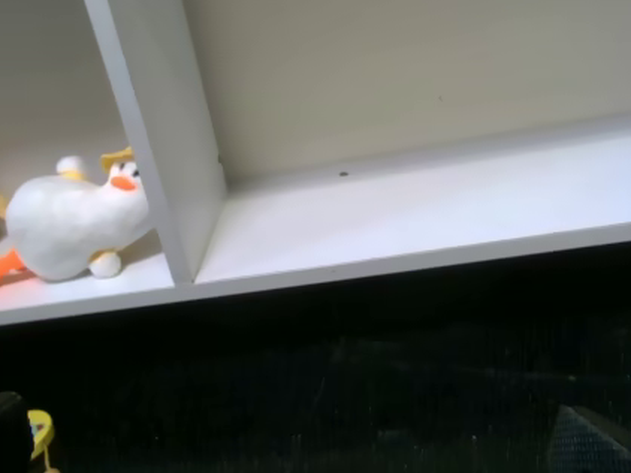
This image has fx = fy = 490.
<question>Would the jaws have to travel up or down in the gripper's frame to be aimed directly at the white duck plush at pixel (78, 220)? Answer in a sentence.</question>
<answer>To aim directly at the white duck plush at pixel (78, 220), the end effector must shift, in its own frame, down.</answer>
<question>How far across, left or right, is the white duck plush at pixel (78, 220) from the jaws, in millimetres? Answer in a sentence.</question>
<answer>The sideways correction needed to align the end effector with the white duck plush at pixel (78, 220) is 134 mm left.</answer>
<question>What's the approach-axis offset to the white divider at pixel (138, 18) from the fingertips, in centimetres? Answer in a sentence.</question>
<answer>Measured along the approach axis, the fingertips are short of the white divider at pixel (138, 18) by 25.8 cm.</answer>
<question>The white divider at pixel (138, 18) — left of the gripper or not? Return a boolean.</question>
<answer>True</answer>
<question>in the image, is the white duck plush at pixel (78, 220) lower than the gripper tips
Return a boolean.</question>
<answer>False.</answer>
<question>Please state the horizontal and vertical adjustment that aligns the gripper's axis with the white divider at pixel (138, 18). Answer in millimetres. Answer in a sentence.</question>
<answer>To line the gripper up with the white divider at pixel (138, 18) in its own frame, it should move 81 mm left and 63 mm up.</answer>
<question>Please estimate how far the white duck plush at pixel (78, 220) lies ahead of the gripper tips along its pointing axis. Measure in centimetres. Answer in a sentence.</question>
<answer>The remaining forward travel before the fingers are even with the white duck plush at pixel (78, 220) is 23.9 cm.</answer>
